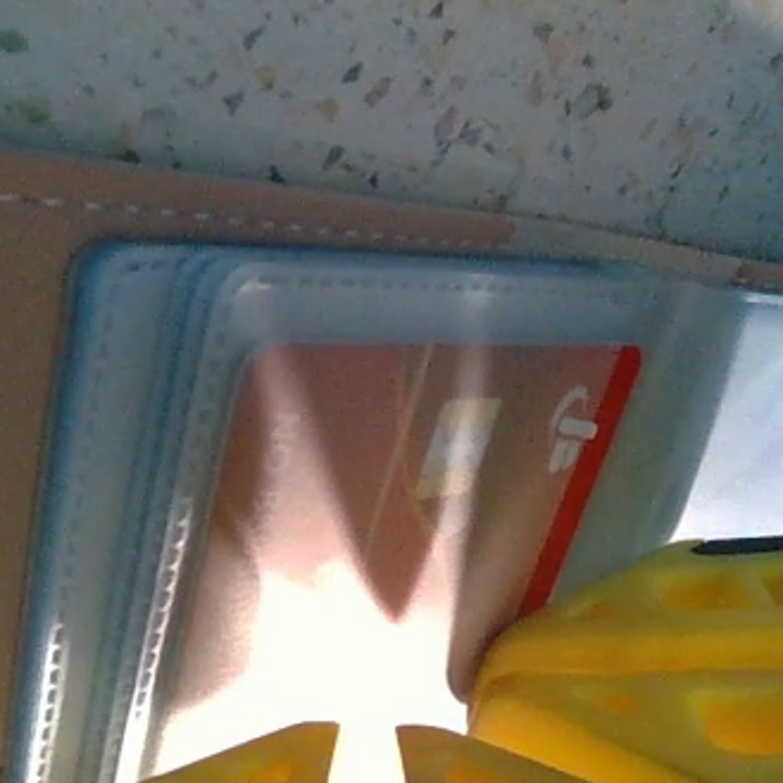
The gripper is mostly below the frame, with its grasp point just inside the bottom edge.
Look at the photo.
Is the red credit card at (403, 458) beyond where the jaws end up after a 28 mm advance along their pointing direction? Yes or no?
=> no
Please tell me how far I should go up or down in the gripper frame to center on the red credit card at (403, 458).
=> up by 30 mm
